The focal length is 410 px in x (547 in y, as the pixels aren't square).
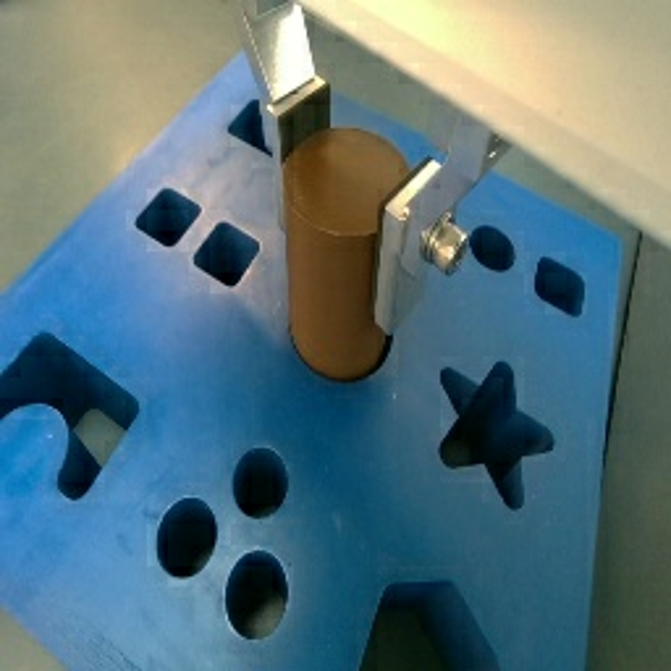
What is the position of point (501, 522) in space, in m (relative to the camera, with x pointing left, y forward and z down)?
(-0.060, 0.140, 0.049)

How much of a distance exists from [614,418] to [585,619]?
0.402 feet

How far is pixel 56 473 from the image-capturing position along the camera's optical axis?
0.135 meters

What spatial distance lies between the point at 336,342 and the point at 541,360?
90 mm

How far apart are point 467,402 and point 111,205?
0.172 metres

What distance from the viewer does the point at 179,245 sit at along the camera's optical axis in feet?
0.591

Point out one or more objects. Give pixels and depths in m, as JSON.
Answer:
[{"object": "board", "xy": [158, 318], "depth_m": 0.163}]

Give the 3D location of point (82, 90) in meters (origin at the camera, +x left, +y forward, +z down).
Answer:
(0.181, 0.298, -0.136)

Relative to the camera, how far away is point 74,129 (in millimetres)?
280

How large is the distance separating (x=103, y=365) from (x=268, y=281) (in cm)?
6.8

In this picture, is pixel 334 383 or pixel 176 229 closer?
pixel 334 383

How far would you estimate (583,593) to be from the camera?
0.436 feet

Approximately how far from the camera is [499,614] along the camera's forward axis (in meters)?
0.128

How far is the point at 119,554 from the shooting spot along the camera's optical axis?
4.96 inches

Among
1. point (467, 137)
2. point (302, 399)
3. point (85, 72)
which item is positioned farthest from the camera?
point (85, 72)

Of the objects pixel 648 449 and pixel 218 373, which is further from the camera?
pixel 648 449

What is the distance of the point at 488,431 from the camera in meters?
0.181

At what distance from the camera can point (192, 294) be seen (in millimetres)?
169
